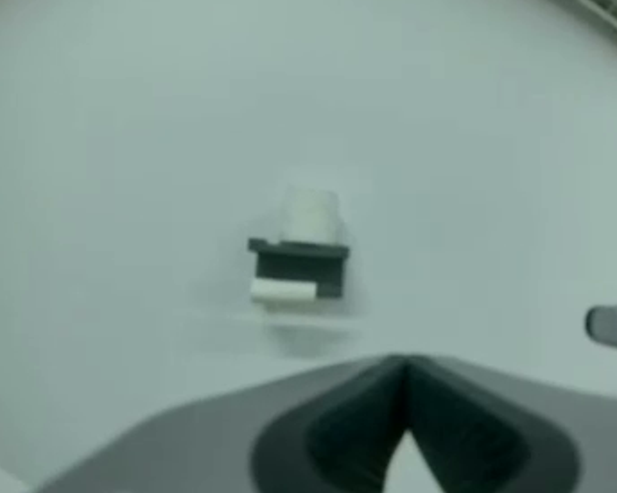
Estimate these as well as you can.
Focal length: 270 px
Question: Let me know whether point <479, 69> is farther from the camera than 30 centimetres.
Answer: yes

Question: Range to point <373, 106>, in centimeters? Roughly is fine.
Answer: Depth: 59 centimetres.

Question: How far back from the lens is point <447, 42>, in centimeters? Roughly is fine.
Answer: Depth: 62 centimetres.

Question: Tell me the distance between the camera and point <257, 257>. (in centimeters) Roughly is fine.
Answer: 54 centimetres.

Question: Depth to point <178, 212>, please. (in centimeters) Roughly is fine.
Answer: Looks like 56 centimetres.

Question: Estimate the distance that separates point <447, 42> and point <257, 257>. (in centimeters) Roughly is fine.
Answer: Roughly 82 centimetres.

